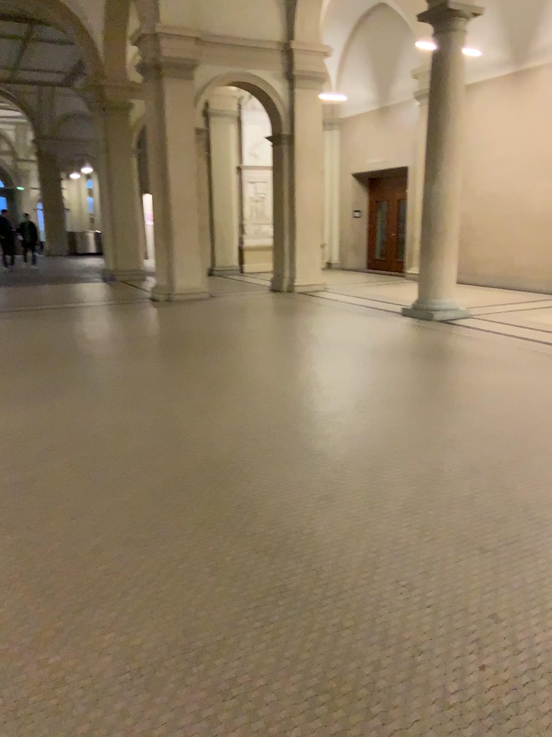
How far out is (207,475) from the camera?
369 centimetres

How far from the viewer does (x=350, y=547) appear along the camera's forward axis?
9.37ft

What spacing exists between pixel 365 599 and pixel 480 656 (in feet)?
1.61

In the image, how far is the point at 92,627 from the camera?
2307 mm

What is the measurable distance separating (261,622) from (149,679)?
0.47m

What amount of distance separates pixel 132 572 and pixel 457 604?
1.36 m

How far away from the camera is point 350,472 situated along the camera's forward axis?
12.1 ft

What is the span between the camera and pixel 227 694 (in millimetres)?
1988

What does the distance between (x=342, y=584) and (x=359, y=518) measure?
599 millimetres

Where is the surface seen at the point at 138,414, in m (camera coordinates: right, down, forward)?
(-1.09, 0.43, 4.85)

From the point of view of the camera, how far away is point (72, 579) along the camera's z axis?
8.63 feet

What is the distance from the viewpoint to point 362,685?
2.01 meters

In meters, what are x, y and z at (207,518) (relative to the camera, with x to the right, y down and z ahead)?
(-0.35, 0.81, 3.14)

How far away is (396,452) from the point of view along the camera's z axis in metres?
3.99

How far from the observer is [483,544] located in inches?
112

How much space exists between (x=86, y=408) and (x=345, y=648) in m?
3.38

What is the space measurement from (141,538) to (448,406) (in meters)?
2.88

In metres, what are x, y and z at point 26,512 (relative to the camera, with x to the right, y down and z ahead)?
(-1.32, 0.81, 3.25)
